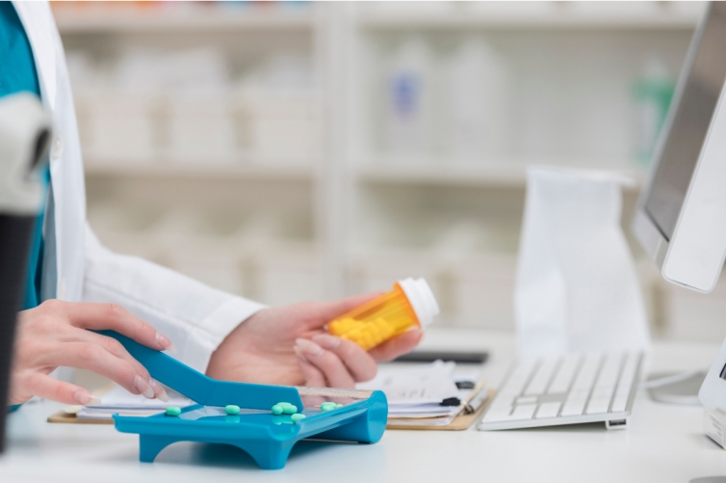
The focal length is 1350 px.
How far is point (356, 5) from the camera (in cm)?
252.2
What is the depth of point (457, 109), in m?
2.478
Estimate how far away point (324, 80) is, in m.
2.511
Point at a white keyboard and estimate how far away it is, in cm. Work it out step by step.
Pixel: (565, 392)
Edge pixels: (486, 410), (636, 379)
Size in the image = sqrt((636 - 486)^2 + (410 - 379)^2) = 153 px
Physical size ≈ 14.2 cm
Depth = focal length * physical size / size in the image = 1350 * 14.2 / 153 = 125.3 cm
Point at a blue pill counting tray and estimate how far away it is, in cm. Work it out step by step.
Pixel: (252, 412)
Edge pixels: (114, 415), (385, 423)
Size in the image = sqrt((385 - 114)^2 + (423 - 415)^2) = 271 px
Physical size ≈ 21.9 cm
Depth = focal length * physical size / size in the image = 1350 * 21.9 / 271 = 109.1 cm
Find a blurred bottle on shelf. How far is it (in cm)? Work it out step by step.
Pixel: (475, 101)
Edge pixels: (473, 37), (477, 160)
Size in the image = sqrt((477 - 473)^2 + (160 - 37)^2) = 123 px
Physical size ≈ 22.6 cm
Depth = focal length * physical size / size in the image = 1350 * 22.6 / 123 = 248.0 cm
